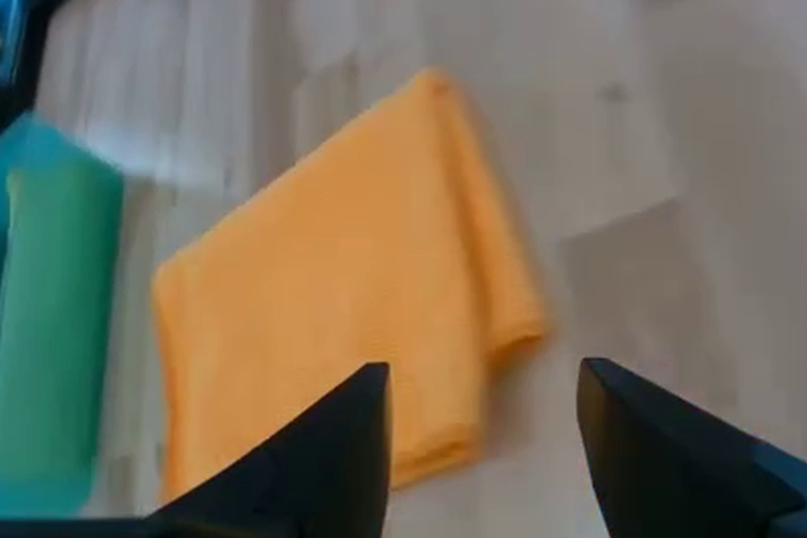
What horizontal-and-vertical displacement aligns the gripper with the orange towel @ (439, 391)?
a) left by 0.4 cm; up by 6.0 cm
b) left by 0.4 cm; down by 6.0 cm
b) left by 0.4 cm; down by 6.0 cm
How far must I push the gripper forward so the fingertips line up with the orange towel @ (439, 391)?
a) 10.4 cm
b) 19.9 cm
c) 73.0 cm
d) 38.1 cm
a) 10.4 cm
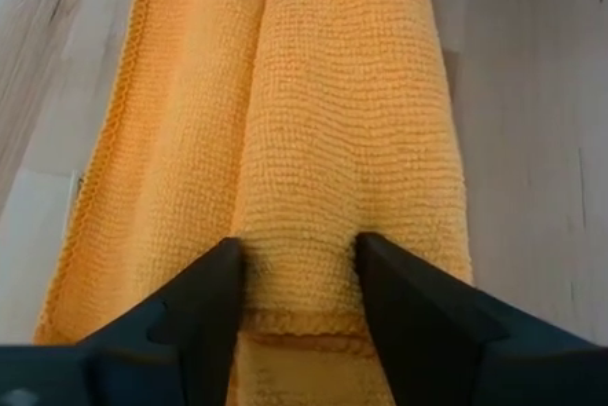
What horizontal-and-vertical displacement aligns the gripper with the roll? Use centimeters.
Right by 0.0 cm; up by 0.5 cm.
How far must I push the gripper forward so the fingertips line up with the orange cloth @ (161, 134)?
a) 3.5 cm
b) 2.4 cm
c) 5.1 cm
b) 2.4 cm
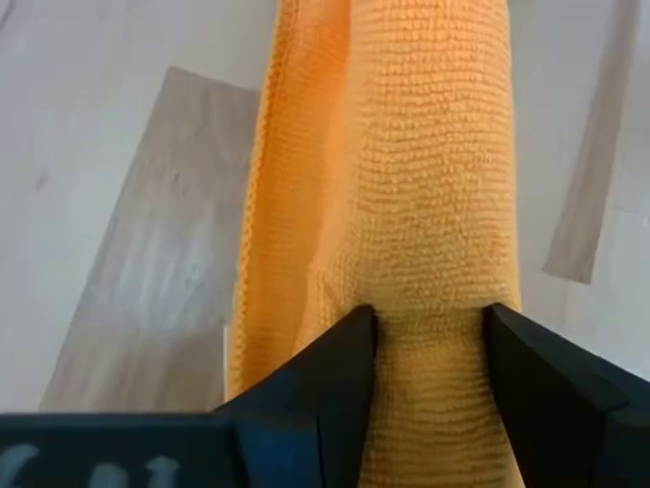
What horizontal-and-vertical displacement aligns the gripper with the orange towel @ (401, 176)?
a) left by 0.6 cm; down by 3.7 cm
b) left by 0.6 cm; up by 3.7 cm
b) left by 0.6 cm; up by 3.7 cm
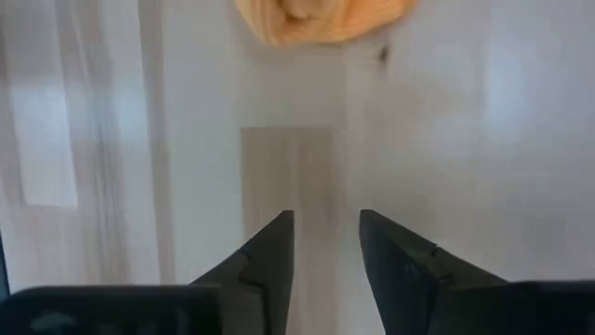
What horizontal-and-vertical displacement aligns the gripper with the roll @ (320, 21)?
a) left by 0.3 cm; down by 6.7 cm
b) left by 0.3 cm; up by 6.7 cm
b) left by 0.3 cm; up by 6.7 cm
